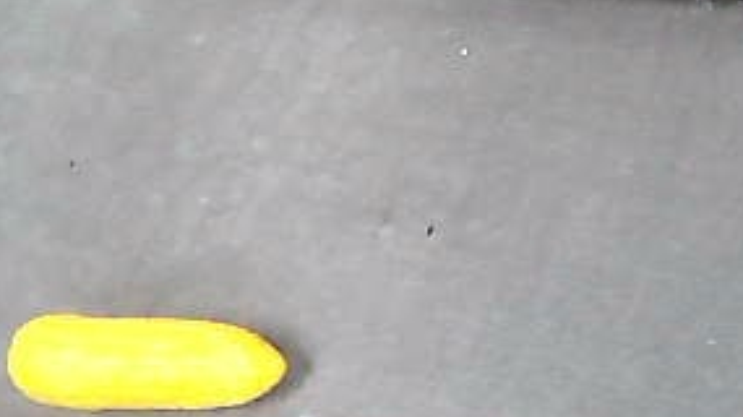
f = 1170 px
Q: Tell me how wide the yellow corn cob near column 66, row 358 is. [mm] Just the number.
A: 40
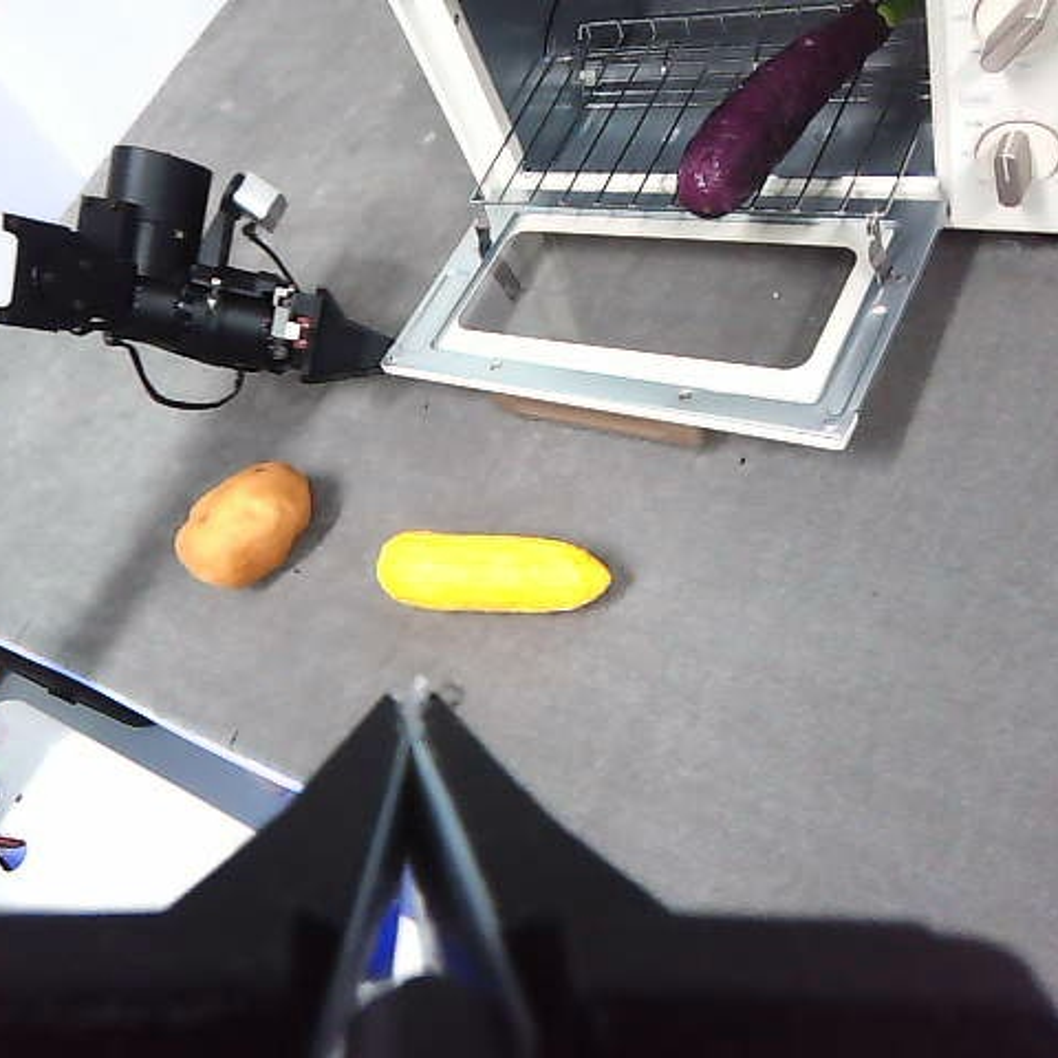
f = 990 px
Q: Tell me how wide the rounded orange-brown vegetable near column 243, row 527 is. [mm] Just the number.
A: 64
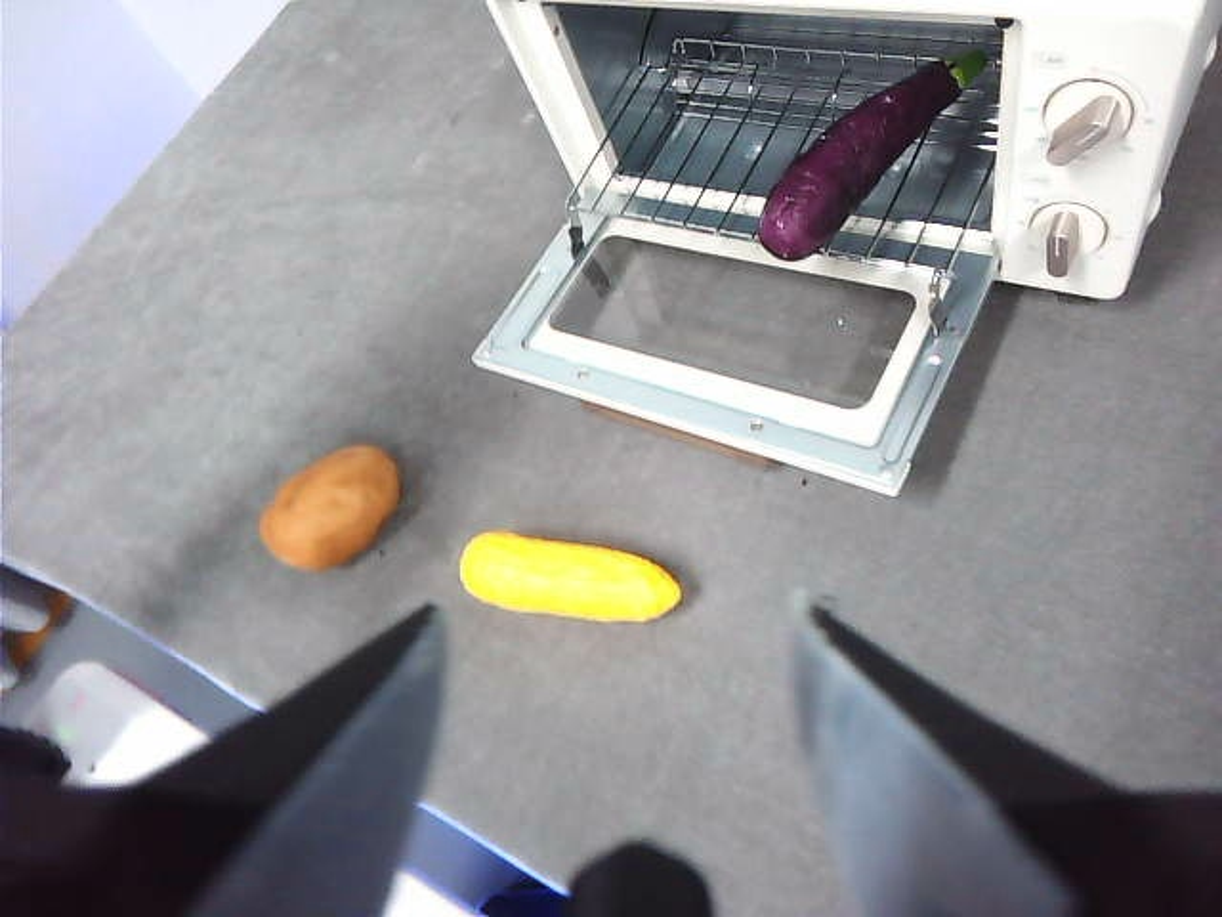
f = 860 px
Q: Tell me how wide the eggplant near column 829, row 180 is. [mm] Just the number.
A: 39
